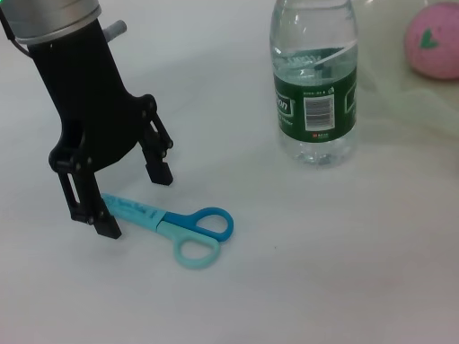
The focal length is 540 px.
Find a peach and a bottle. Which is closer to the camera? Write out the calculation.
Peach: pixel (434, 39), depth ≈ 45.3 cm
Bottle: pixel (316, 59), depth ≈ 36.9 cm
Compare the depths: 36.9 < 45.3
Closer to the camera: bottle
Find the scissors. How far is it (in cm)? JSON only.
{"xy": [176, 223], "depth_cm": 41.5}
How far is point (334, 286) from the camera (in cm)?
35.3
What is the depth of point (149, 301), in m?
0.372
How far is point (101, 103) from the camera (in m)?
0.355
